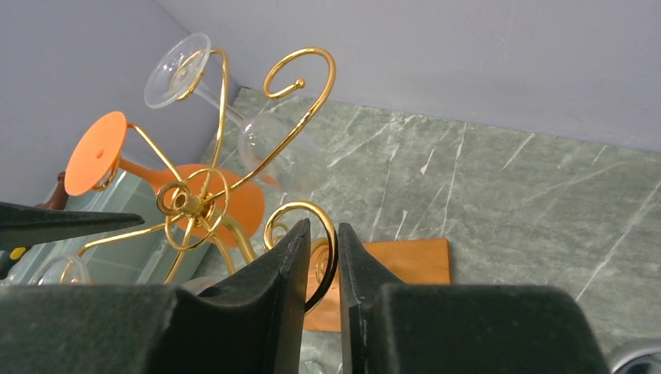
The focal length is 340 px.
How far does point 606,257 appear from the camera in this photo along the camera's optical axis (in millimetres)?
369

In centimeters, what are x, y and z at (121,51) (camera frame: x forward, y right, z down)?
(61.9, -39.7, -24.7)

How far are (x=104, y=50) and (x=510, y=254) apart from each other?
73.0 centimetres

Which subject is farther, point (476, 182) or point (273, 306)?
point (476, 182)

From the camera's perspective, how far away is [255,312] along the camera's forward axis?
53 mm

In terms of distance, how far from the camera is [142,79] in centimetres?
65.9

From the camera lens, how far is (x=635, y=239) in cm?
36.4

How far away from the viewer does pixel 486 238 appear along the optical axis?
0.433 metres

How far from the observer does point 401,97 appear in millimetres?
538

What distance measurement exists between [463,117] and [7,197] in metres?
0.734

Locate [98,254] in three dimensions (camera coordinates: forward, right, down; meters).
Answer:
(0.484, -0.344, 0.100)

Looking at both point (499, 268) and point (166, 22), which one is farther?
point (166, 22)

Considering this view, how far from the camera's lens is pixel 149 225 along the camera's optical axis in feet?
1.728

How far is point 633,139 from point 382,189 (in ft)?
1.029

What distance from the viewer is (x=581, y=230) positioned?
0.390m

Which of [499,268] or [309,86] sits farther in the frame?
[309,86]

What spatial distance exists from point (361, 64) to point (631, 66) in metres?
0.318
